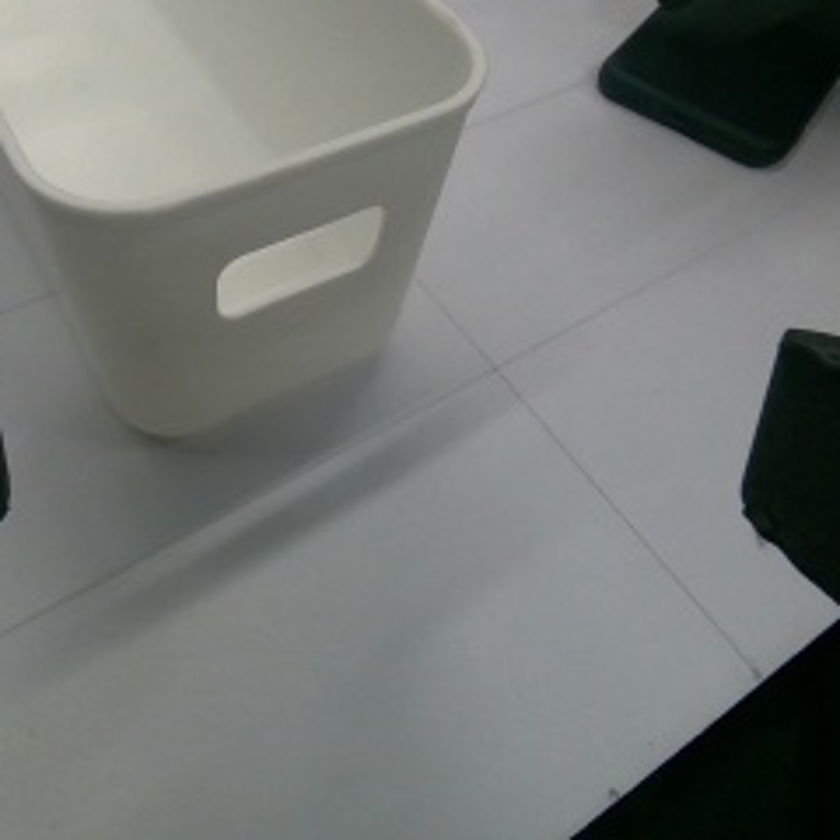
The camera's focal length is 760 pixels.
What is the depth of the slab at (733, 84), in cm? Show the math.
Actual size ≈ 9.6 cm
Opposite edges: (600, 84), (834, 84)
Size in the image = 834 - 600 = 234 px
Distance from the camera = focal length · actual size / size in the image = 760 · 9.6 / 234 = 31.2 cm
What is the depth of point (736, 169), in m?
0.285
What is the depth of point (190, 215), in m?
0.134
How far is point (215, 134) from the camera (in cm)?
27.5
